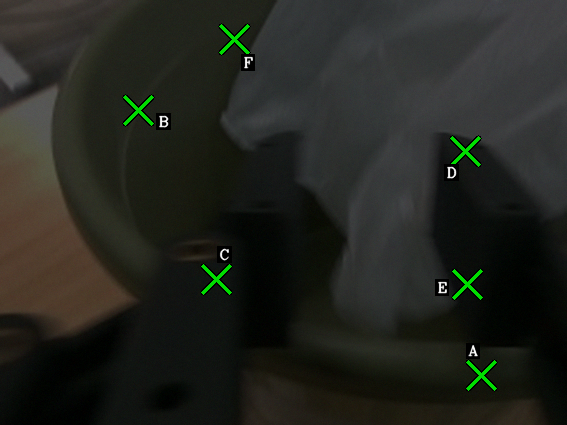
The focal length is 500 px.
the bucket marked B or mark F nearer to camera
bucket marked B
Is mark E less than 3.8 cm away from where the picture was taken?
no
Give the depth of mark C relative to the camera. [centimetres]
7.1
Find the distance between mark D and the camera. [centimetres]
9.5
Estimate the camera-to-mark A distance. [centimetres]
8.7
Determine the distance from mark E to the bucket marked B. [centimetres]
14.6
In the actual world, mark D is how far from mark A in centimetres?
4.2
